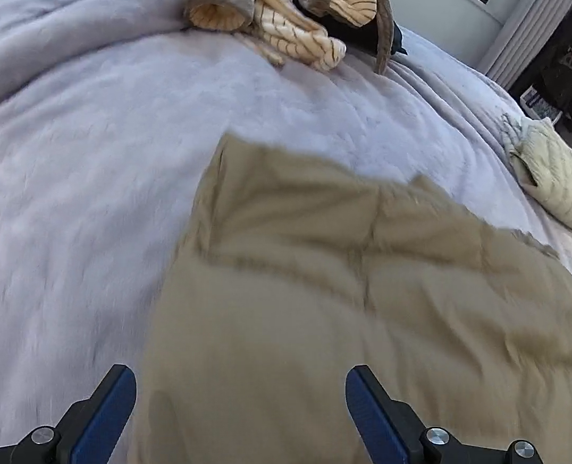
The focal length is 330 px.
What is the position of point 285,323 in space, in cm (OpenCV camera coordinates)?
(0.0, 4.2, 14.9)

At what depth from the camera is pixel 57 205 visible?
8.57 inches

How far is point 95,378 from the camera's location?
15.8 cm

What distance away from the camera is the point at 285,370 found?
5.20 inches

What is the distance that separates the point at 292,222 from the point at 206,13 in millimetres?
474

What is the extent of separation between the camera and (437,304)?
16.6 cm

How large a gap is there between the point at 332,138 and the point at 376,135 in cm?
8.2

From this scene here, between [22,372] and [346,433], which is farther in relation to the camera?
[22,372]

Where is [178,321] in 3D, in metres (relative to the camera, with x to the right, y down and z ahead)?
(-0.049, 0.041, 0.141)

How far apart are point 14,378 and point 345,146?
37.8 centimetres

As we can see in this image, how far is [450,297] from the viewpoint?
0.172m

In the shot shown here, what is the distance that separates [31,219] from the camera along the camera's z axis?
0.204 metres

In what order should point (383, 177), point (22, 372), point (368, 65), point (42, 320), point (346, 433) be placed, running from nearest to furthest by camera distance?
point (346, 433), point (22, 372), point (42, 320), point (383, 177), point (368, 65)

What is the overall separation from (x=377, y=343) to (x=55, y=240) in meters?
0.228

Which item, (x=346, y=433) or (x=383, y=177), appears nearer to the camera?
(x=346, y=433)

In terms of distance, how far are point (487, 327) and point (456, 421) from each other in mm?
60

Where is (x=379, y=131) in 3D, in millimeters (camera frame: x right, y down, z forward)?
(129, -138, 420)

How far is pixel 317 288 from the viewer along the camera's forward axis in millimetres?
169

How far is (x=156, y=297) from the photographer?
7.87 inches

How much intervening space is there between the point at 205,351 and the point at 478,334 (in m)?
0.147

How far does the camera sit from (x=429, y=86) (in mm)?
602

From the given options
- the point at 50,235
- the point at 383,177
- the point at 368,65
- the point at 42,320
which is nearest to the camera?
the point at 42,320

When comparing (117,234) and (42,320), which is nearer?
(42,320)
